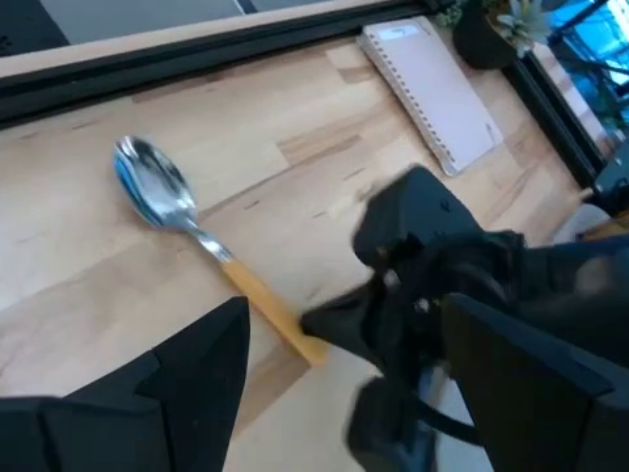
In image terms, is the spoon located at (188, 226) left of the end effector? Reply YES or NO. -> YES
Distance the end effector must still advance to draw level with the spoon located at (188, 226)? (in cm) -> 17.1 centimeters
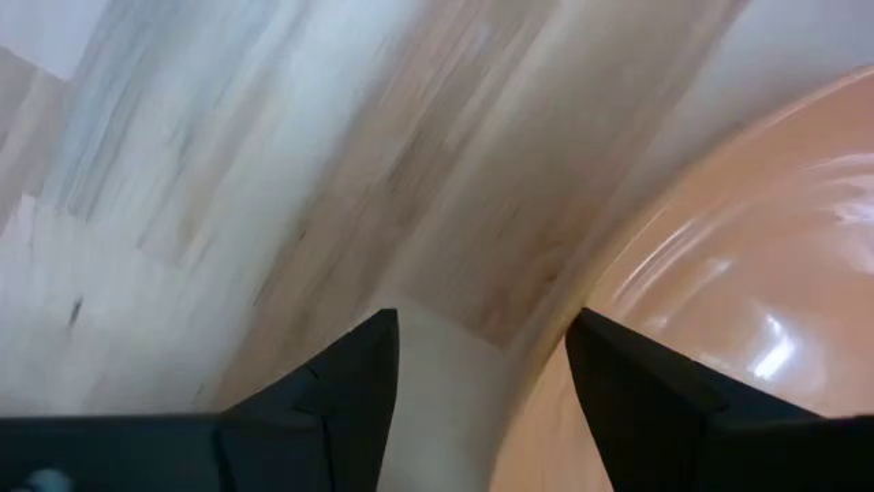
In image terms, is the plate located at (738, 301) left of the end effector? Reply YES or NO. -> NO
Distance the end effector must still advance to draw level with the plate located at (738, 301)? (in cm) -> 2.9 centimeters
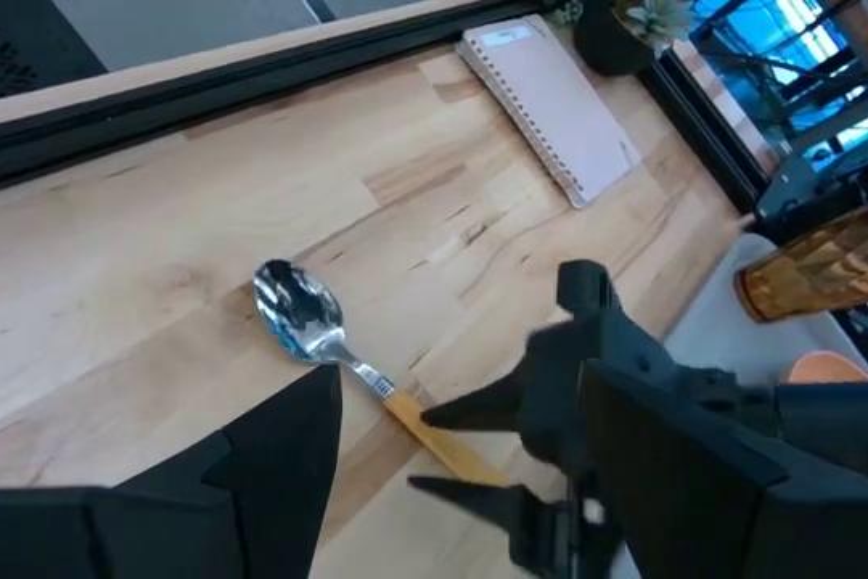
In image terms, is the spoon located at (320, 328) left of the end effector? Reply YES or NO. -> YES
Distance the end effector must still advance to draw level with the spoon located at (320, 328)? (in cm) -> 17.0 centimeters
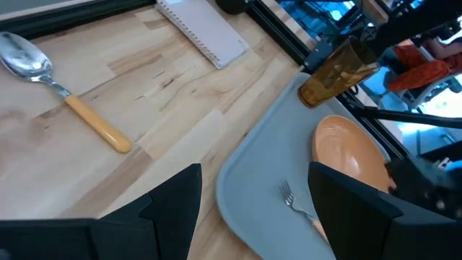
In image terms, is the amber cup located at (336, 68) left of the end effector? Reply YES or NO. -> NO
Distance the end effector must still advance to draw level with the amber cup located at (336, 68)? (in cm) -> 40.0 centimeters
